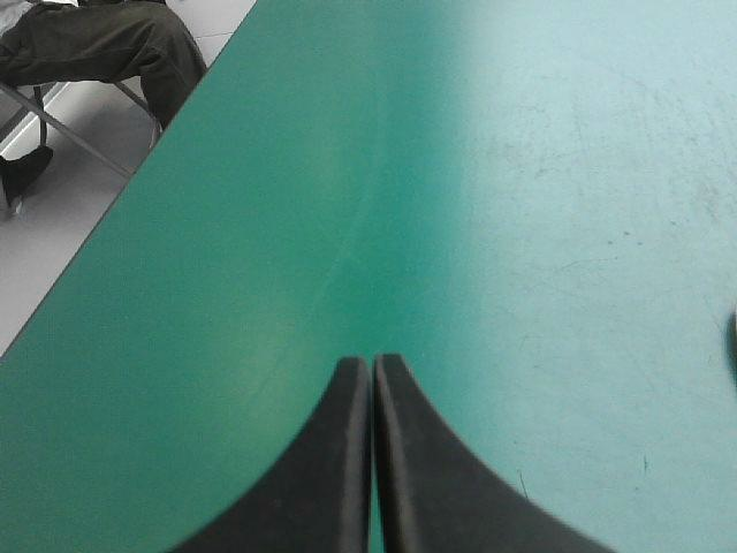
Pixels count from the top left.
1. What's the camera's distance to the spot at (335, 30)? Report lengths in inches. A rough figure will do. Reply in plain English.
From where the picture was taken, the spot at (335, 30) is about 23 inches away.
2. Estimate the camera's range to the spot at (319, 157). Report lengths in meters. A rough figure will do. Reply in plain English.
The spot at (319, 157) lies at roughly 0.43 meters from the camera.
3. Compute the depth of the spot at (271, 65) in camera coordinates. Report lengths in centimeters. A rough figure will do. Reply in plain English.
The range from the camera to the spot at (271, 65) is 55 centimeters.
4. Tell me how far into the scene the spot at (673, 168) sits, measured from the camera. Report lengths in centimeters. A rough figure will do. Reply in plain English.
From the lens, the spot at (673, 168) is about 37 centimeters away.
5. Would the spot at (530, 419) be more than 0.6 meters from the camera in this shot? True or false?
False.
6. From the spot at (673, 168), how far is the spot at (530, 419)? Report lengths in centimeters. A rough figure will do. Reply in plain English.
Measured point to point, the spot at (673, 168) and the spot at (530, 419) are 21 centimeters apart.
